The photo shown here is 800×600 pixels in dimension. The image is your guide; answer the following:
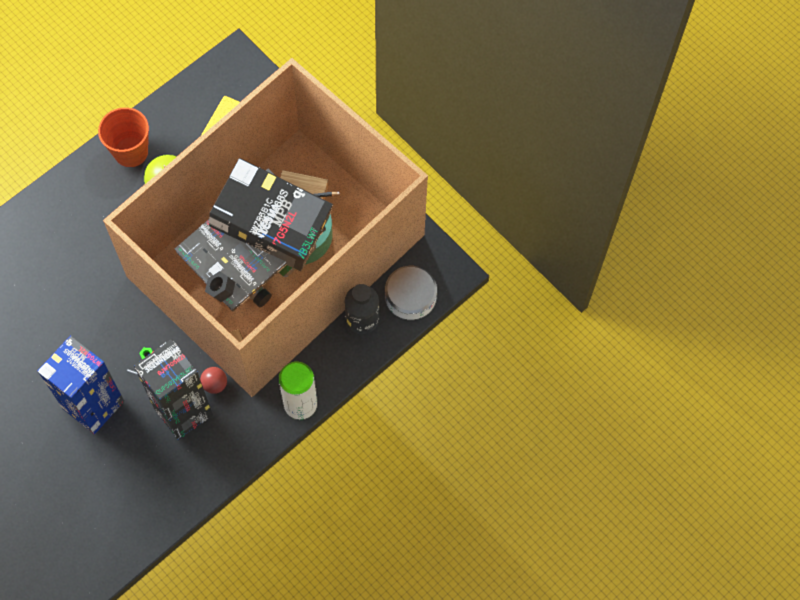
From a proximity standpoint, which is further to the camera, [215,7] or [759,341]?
[215,7]

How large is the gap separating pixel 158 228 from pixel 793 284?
1.52 metres

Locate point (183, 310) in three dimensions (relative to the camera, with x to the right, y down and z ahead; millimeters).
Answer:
(-334, 16, 2253)

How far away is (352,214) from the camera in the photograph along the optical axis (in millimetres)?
2466

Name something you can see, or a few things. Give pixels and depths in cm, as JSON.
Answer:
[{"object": "nut", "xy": [215, 285], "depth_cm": 224.4}, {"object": "cup", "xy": [125, 135], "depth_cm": 250.8}]

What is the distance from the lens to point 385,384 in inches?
122.69

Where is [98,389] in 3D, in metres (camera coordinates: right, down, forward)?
(-0.457, 0.136, 2.216)

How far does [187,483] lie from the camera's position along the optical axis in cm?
229.1

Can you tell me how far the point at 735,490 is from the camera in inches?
119.58

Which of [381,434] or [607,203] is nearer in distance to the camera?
[607,203]

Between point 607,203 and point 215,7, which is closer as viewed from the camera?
point 607,203

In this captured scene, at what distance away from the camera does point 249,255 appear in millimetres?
2270

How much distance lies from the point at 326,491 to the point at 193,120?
2.911 feet

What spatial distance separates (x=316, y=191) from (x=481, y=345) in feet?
2.81

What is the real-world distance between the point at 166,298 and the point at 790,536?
145.3 cm

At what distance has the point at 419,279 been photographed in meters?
2.39

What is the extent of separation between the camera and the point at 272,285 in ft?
7.93

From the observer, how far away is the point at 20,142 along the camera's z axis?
10.909ft
